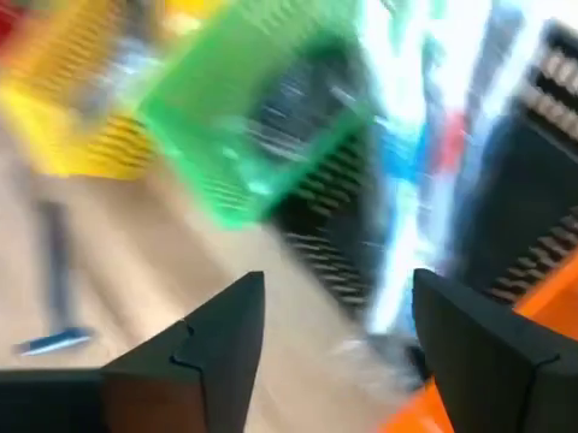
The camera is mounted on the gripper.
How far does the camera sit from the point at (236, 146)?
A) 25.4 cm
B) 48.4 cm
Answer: A) 25.4 cm
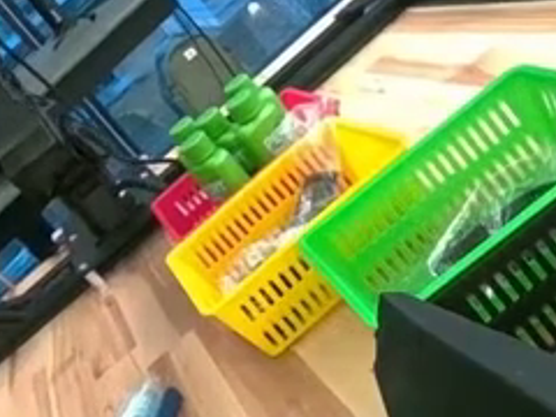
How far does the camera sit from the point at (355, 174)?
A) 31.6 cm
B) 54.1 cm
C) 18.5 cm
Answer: B) 54.1 cm
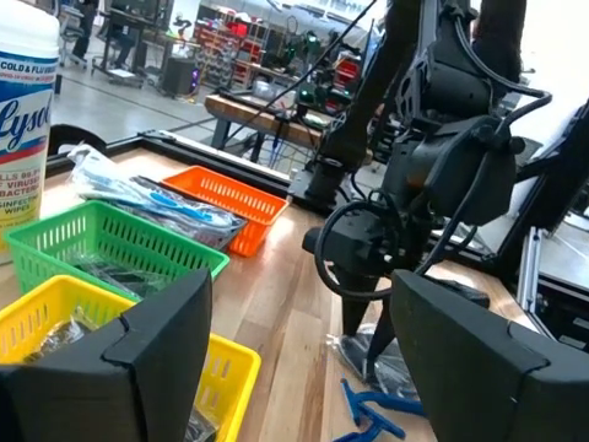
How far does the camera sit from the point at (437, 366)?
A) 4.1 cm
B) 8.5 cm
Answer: B) 8.5 cm
